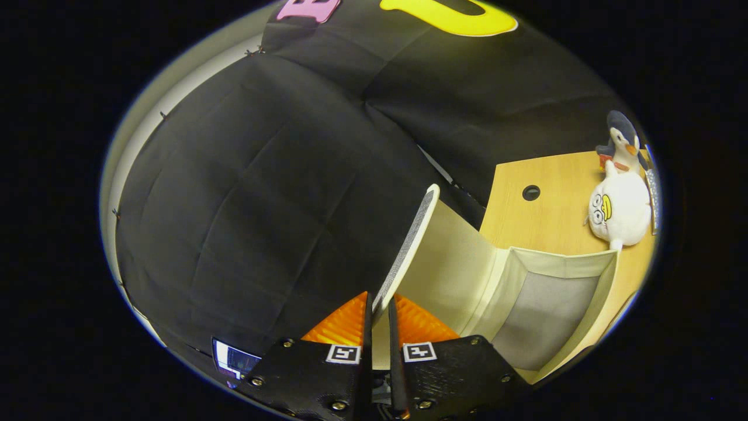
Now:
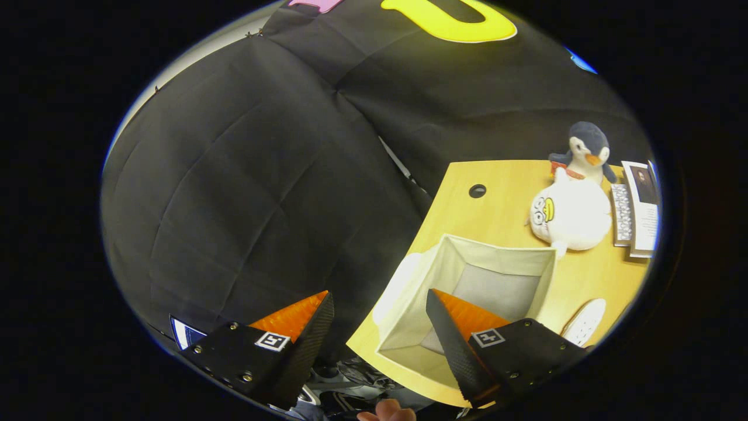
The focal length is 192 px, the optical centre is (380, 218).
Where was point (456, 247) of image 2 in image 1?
[521, 258]
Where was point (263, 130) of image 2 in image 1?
[296, 151]
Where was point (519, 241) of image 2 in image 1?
[579, 242]
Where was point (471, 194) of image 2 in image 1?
[525, 196]
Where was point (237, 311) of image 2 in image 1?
[288, 332]
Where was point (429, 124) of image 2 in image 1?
[467, 126]
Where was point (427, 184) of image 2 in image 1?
[473, 189]
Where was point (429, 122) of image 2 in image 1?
[467, 124]
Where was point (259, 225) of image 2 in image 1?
[307, 248]
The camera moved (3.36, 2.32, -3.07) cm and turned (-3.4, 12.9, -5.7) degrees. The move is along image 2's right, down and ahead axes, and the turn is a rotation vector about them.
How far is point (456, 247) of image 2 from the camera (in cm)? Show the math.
Same point in image 1: (521, 258)
Lens distortion: too large to triangulate
Estimated depth ~ 34.8 cm
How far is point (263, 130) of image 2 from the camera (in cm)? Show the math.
Same point in image 1: (296, 151)
Lens distortion: too large to triangulate
Estimated depth ~ 56.4 cm
